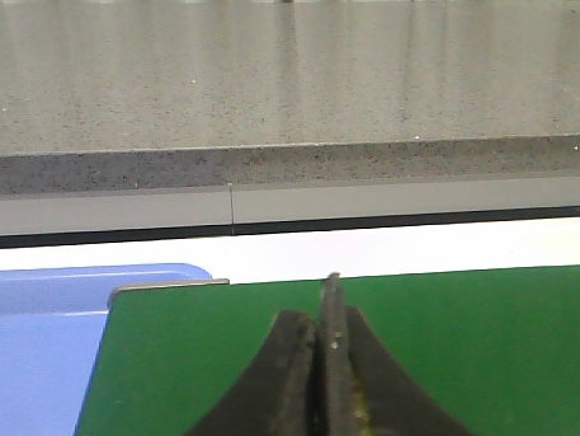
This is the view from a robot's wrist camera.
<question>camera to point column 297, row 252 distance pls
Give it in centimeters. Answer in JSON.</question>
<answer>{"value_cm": 58.5}</answer>
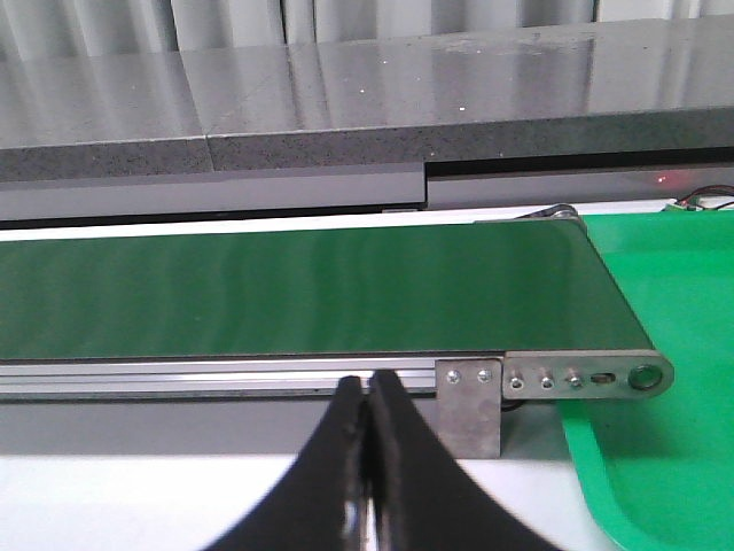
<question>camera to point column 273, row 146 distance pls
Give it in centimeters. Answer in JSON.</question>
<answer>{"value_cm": 57.6}</answer>
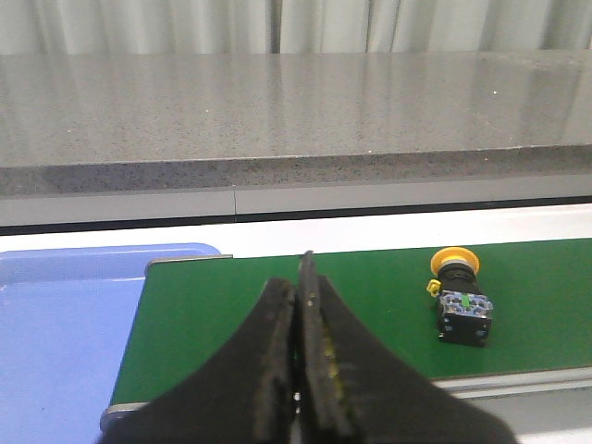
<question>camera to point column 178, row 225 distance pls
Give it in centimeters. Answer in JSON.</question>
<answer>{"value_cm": 60.2}</answer>
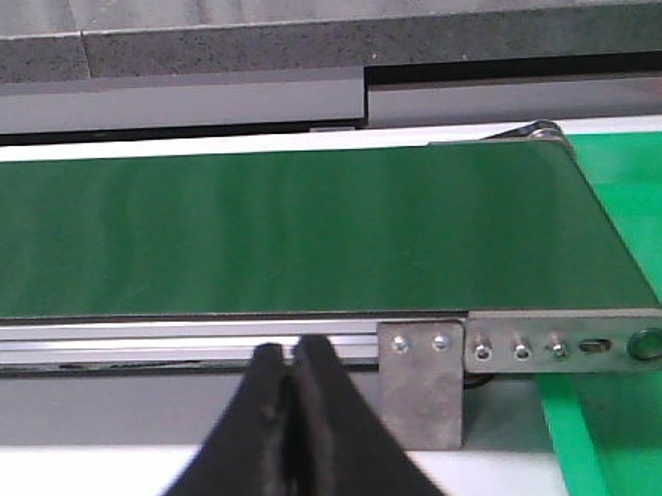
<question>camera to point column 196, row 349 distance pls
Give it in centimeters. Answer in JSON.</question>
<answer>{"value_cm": 30.2}</answer>
